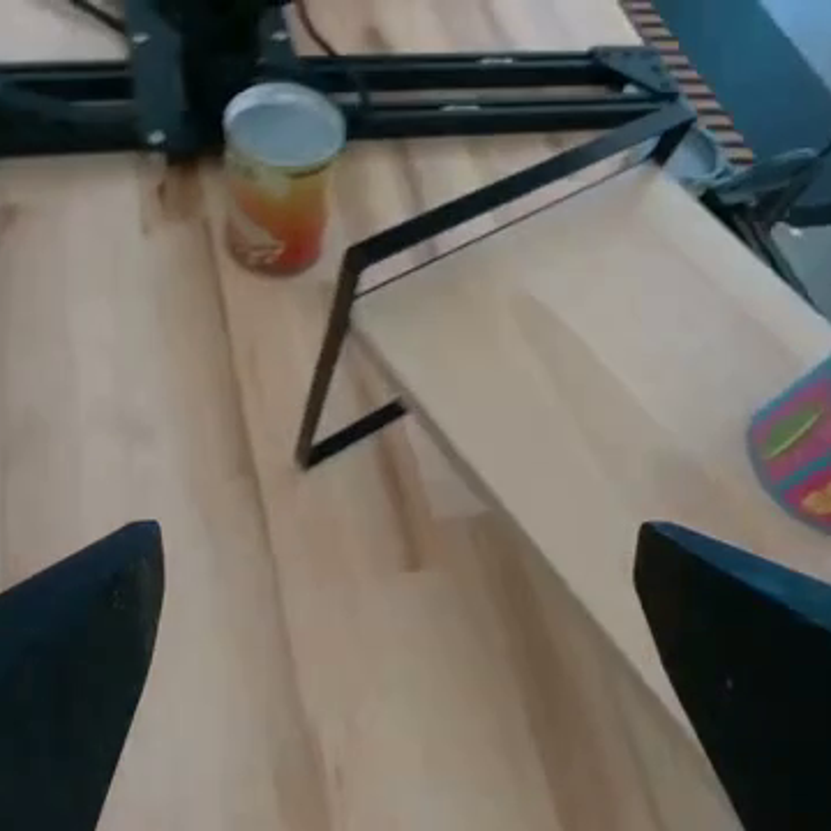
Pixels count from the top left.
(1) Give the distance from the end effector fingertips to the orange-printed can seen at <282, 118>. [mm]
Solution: Roughly 376mm
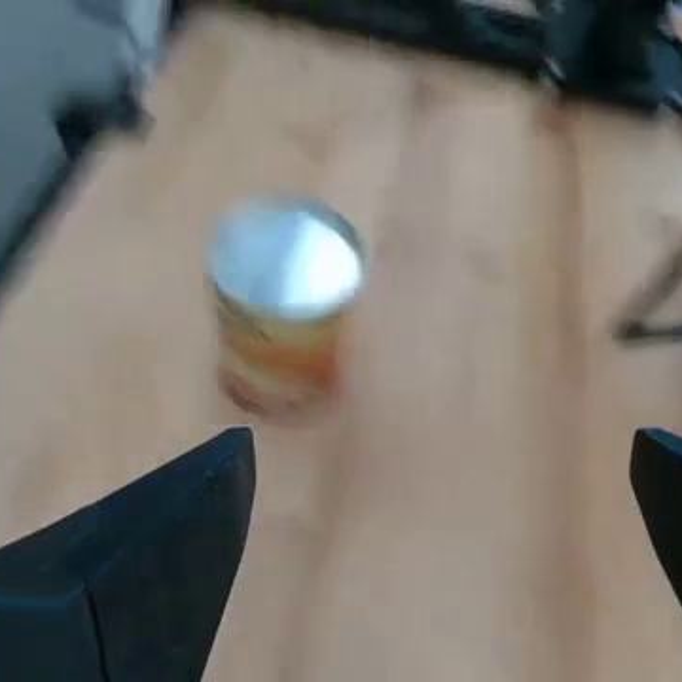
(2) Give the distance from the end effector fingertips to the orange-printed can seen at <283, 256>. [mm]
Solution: Roughly 170mm
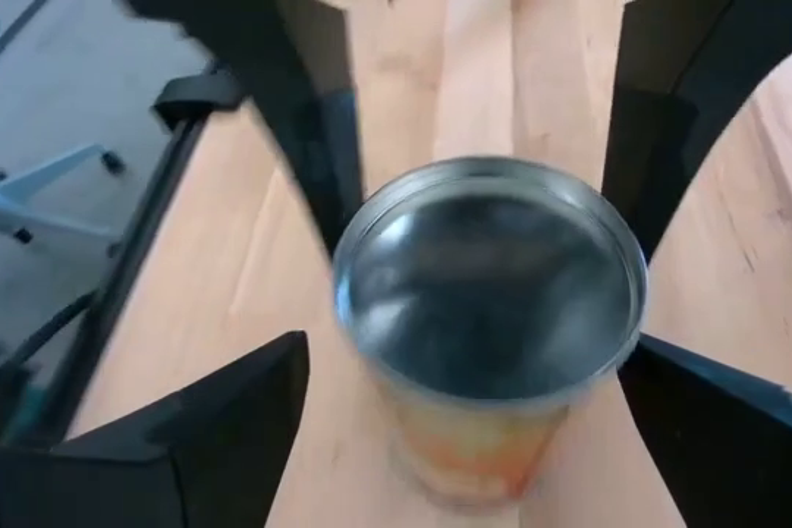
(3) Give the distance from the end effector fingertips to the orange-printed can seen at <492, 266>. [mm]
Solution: Roughly 22mm
